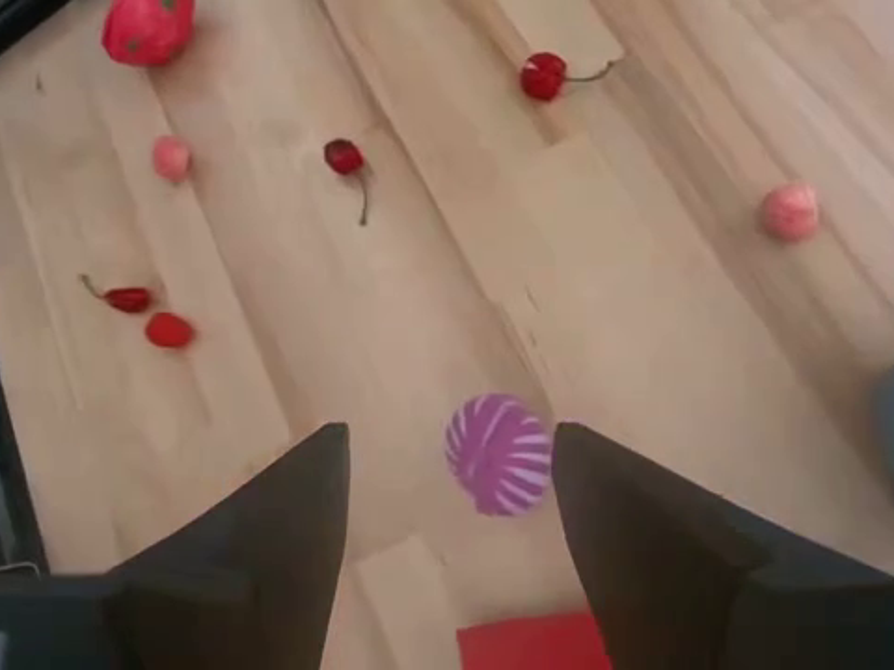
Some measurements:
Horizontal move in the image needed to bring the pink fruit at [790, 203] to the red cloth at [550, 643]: left.
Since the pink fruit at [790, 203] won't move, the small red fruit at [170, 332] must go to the right in the image to meet it.
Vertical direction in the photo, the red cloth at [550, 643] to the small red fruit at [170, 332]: up.
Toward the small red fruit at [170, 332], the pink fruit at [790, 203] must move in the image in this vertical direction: down.
